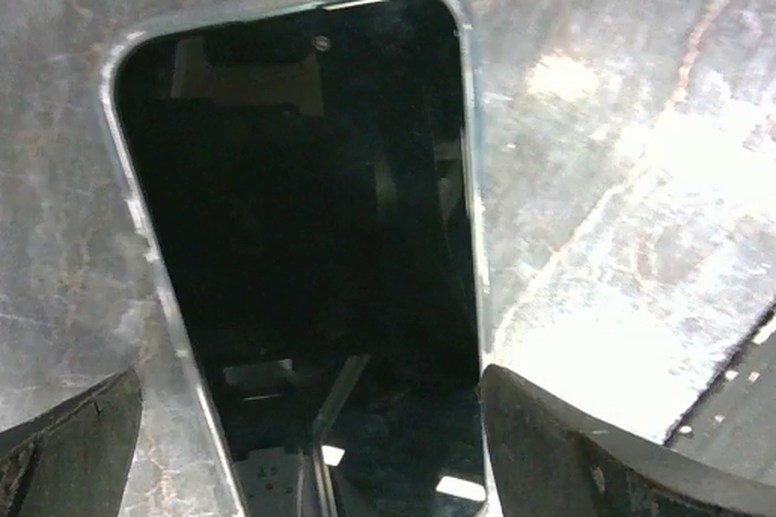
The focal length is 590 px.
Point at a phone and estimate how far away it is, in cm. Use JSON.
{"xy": [309, 275], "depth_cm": 13.4}
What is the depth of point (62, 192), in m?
0.128
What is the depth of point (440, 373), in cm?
15.1
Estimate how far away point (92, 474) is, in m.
0.116
